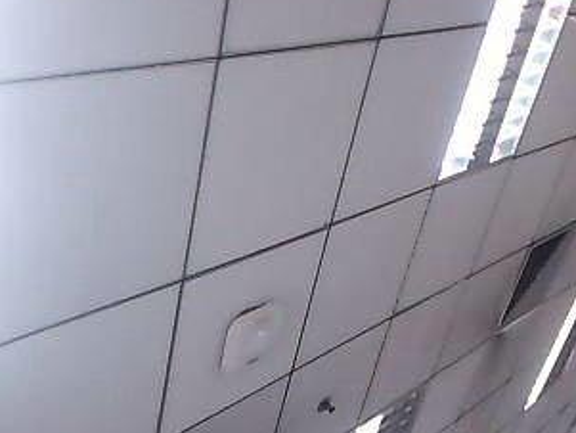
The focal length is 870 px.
depth of the surface at (169, 428)
(in m) -> Around 2.55 meters
Say the depth of the surface at (278, 303). (in m) -> Around 2.65 meters
How far would I have to move to get from the surface at (423, 31) to the surface at (169, 428) in a straight line? (in m) -> Around 1.36 meters
i need the depth for the surface at (423, 31)
(in m) -> Around 2.52 meters
What depth would a depth sensor at the camera report for the surface at (85, 108)? (in m) -> Around 1.79 meters
What's the depth of the surface at (236, 253) in this frame? (in m) -> Around 2.37 meters
how far is it the surface at (85, 108) to the surface at (236, 253)
(in m) -> Around 0.70 meters
